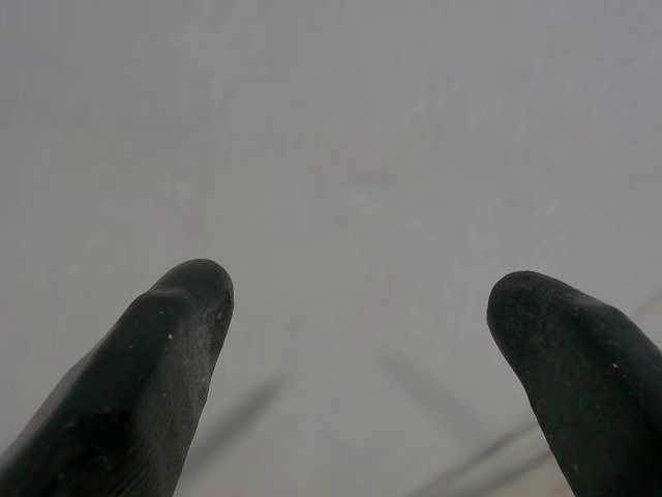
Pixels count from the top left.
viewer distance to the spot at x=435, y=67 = 12.2cm
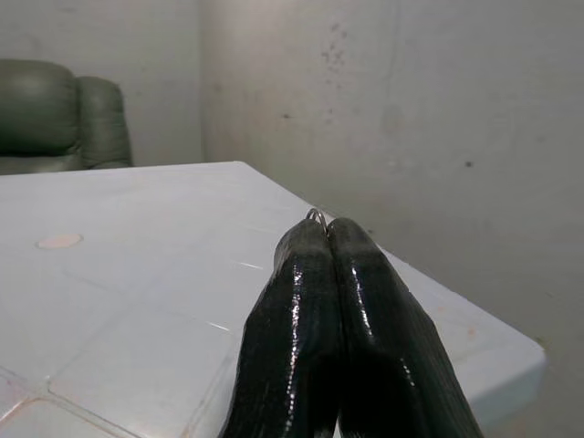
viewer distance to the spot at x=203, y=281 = 40.7cm
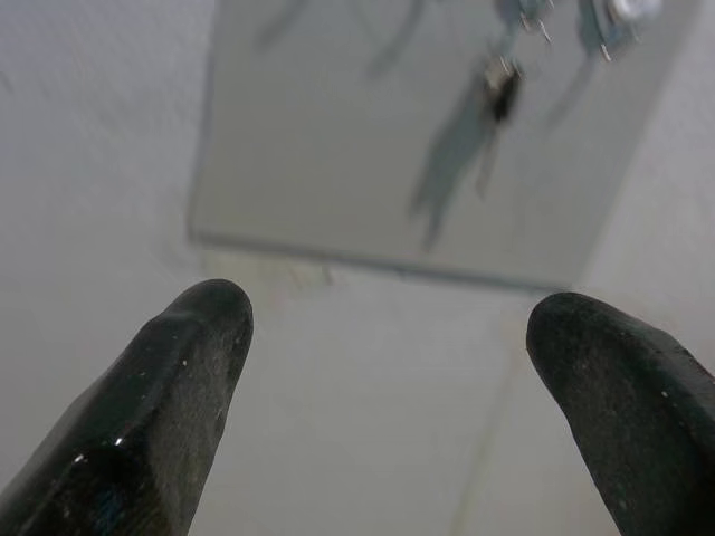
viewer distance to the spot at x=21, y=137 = 24.2cm
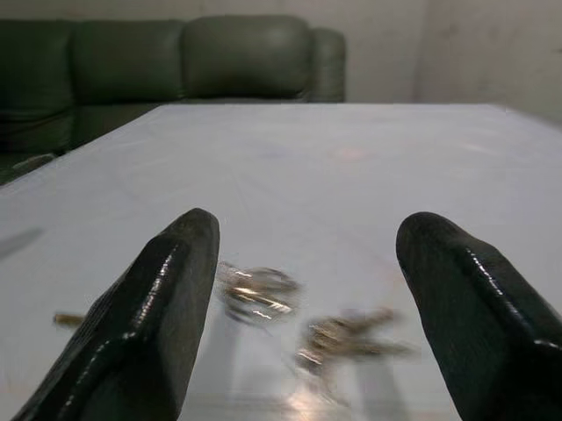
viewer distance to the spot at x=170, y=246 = 7.3cm
